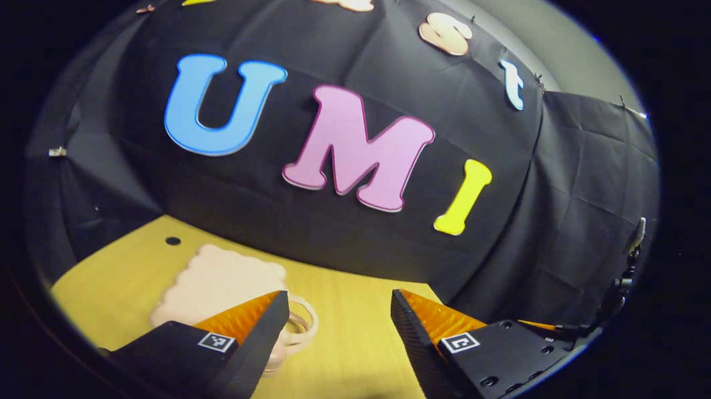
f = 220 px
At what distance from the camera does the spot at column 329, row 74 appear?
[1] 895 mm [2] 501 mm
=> [2]
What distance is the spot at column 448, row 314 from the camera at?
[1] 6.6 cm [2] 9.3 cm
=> [2]
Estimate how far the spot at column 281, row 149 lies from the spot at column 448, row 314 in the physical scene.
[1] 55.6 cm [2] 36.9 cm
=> [1]
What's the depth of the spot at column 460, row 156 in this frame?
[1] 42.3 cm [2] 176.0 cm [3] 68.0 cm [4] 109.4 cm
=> [3]
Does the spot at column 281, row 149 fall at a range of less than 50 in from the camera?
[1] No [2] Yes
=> [2]
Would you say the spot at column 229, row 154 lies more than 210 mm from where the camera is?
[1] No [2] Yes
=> [2]
